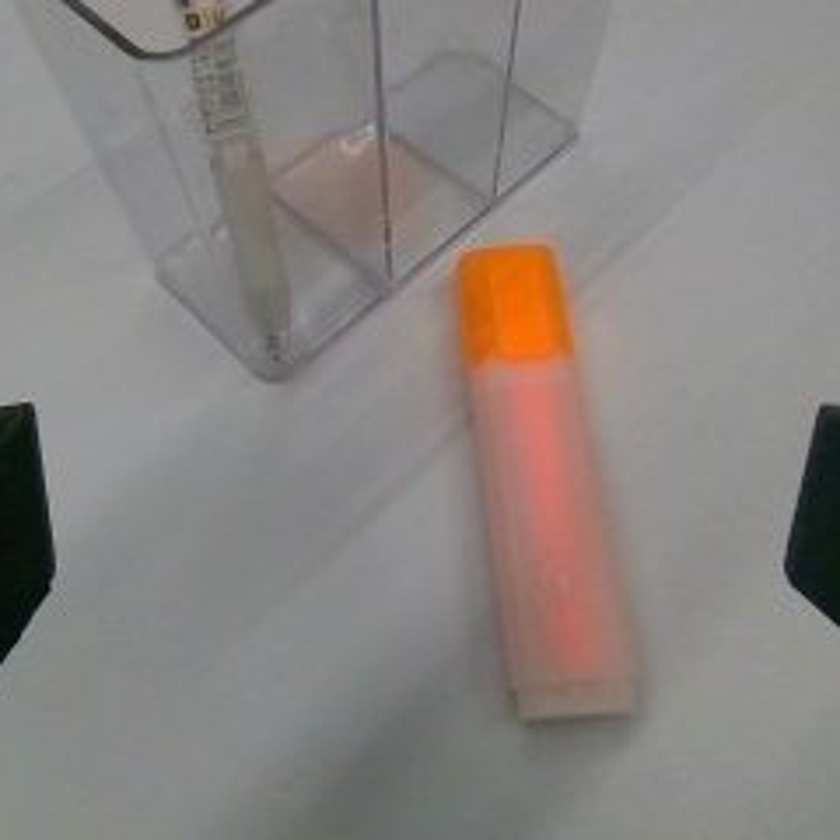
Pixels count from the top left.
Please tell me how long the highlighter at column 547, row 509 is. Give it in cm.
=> 11.3 cm
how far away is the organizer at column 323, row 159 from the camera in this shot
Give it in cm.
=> 15.1 cm
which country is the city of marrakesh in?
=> marrakesh is in morocco.
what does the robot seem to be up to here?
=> it looks like it's about to pick up the highlighter, maybe to put it in the clear holder.
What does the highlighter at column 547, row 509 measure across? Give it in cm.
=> 2.7 cm
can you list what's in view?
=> there's an orange-capped highlighter, a clear divided holder with a pen in it, a white surface and two dark gripper fingers at the edges.
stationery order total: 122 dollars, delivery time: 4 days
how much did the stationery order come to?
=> the stationery order came to 122 dollars.
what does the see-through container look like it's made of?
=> clear plastic
